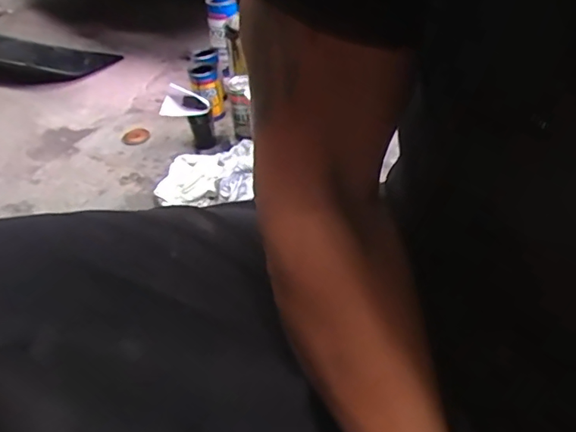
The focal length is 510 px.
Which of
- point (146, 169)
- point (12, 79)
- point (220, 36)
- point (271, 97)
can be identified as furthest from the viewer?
point (12, 79)

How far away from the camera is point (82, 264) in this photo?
27.6 centimetres

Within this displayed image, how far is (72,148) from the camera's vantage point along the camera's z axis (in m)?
1.223

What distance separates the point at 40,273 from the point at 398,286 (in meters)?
0.194

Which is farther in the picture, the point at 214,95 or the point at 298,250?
the point at 214,95

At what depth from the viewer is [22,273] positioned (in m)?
0.258

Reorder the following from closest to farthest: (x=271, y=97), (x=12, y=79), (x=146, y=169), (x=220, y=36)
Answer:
(x=271, y=97) < (x=146, y=169) < (x=220, y=36) < (x=12, y=79)

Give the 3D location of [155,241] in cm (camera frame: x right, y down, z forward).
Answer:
(-7.7, 1.5, 29.7)

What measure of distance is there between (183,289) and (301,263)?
6.7 cm

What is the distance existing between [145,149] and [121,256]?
3.107ft

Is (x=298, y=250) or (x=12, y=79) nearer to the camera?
(x=298, y=250)

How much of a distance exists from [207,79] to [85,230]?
3.202 feet

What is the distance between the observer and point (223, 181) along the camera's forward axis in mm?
990

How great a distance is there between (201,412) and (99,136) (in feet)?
3.628

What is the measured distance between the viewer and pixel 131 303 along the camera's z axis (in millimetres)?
269

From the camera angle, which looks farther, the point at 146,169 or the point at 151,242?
the point at 146,169

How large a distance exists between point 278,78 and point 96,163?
1.018 m

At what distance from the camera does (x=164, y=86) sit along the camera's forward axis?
1.489 meters

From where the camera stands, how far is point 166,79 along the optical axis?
1513 mm

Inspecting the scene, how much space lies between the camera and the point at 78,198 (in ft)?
3.596

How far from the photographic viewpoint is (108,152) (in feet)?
3.908

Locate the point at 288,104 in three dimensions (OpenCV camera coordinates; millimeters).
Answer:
(0, -54, 251)

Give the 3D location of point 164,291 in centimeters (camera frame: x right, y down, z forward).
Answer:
(-6.8, 4.1, 28.0)
